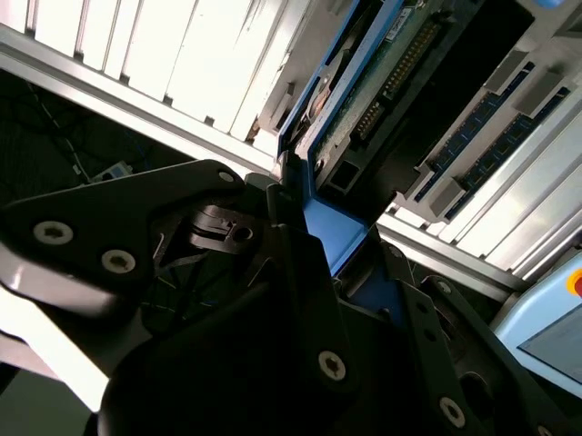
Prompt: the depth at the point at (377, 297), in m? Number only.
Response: 0.110

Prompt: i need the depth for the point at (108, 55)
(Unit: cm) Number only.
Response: 30.2

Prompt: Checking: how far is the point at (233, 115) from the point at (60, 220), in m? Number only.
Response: 0.271

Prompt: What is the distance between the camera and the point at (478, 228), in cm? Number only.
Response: 37.4

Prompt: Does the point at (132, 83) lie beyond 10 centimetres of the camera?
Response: Yes.

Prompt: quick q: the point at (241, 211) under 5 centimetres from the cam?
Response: No.

